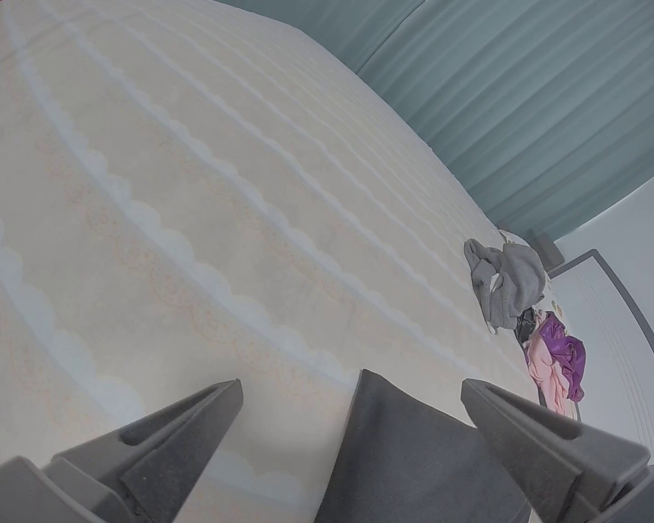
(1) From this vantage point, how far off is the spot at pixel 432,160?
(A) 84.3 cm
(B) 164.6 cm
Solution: (A) 84.3 cm
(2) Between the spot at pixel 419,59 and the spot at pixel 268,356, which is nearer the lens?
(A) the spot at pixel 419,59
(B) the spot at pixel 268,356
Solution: (B) the spot at pixel 268,356
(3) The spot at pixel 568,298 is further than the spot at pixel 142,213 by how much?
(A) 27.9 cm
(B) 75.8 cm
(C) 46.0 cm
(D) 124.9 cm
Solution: (B) 75.8 cm
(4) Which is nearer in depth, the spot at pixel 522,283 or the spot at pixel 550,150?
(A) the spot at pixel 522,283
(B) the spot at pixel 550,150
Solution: (A) the spot at pixel 522,283
